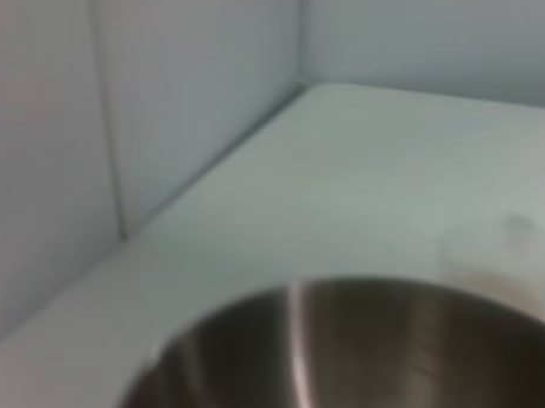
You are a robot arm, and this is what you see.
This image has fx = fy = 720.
Prompt: Where in the image do you see any cup, and how far from the camera (in cm)?
Response: (504, 263), 53.3 centimeters

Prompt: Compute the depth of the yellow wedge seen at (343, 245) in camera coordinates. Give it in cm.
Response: I can't tell, because I don't see any yellow wedge.

Prompt: Length of the straight line joining the point at (335, 173) and the point at (456, 391) in cm?
Response: 32.4 centimeters

